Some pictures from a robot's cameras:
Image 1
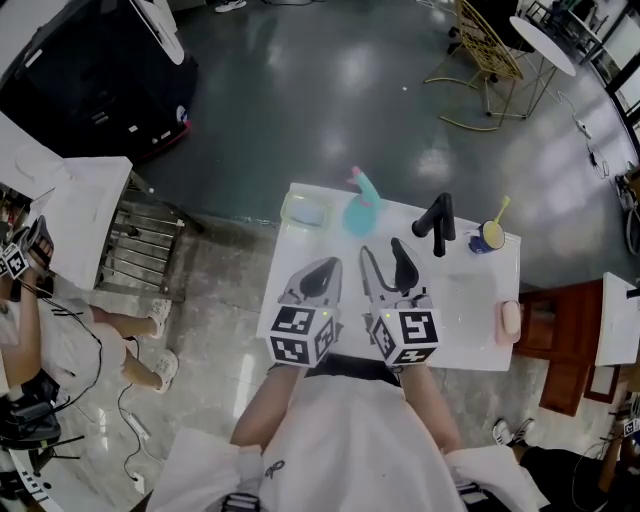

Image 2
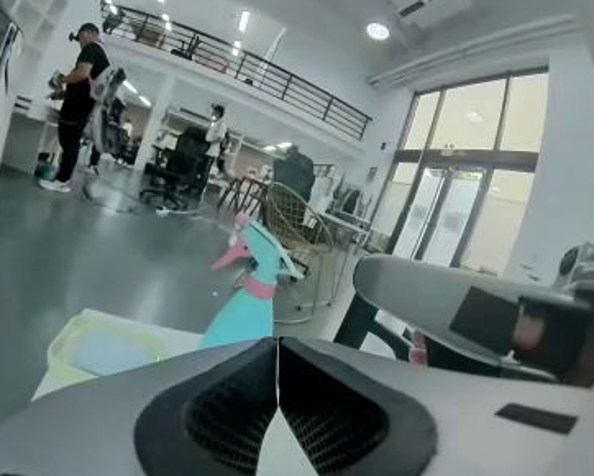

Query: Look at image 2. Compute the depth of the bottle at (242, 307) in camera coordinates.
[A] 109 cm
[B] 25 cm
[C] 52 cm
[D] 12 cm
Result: [B] 25 cm
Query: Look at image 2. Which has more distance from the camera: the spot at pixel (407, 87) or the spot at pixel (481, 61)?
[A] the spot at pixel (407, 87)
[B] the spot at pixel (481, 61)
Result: [A] the spot at pixel (407, 87)
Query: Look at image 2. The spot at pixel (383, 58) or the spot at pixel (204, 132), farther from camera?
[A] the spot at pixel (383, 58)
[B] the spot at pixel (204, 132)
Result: [A] the spot at pixel (383, 58)
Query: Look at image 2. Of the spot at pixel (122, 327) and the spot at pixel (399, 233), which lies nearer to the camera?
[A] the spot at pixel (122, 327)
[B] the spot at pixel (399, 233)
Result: [A] the spot at pixel (122, 327)
